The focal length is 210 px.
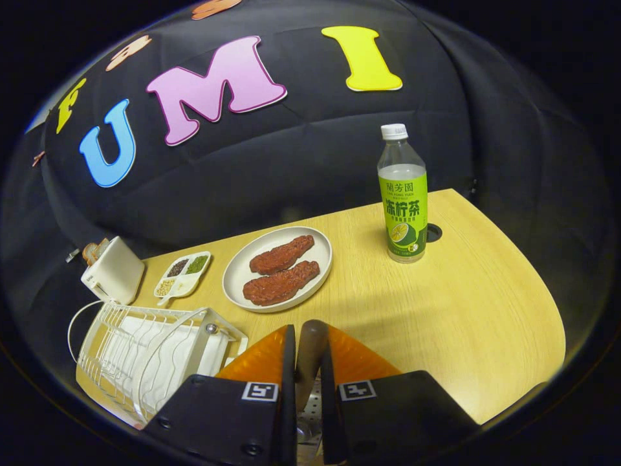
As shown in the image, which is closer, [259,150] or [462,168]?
[259,150]

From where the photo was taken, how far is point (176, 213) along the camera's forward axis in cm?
54.9

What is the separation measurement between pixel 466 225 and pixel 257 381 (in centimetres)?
38.0

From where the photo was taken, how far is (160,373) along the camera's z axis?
0.195 meters

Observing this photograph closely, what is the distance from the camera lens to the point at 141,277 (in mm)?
506

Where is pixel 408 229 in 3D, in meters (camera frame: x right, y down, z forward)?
(0.121, -0.006, 0.242)

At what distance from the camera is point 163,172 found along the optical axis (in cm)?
47.0

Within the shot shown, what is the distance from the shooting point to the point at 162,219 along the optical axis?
55.8cm

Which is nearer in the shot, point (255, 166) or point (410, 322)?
point (410, 322)

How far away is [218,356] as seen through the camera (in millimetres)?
213

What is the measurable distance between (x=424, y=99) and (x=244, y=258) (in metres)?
0.640

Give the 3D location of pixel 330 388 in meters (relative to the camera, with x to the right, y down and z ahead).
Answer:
(0.009, 0.075, 0.066)

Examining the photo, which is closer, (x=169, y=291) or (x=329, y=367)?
(x=329, y=367)

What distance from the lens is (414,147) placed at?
0.479 meters

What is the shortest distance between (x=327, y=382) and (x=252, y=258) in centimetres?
33.0

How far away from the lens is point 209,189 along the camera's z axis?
51.4 cm

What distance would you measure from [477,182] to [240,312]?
0.789 metres

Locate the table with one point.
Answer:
[471,310]
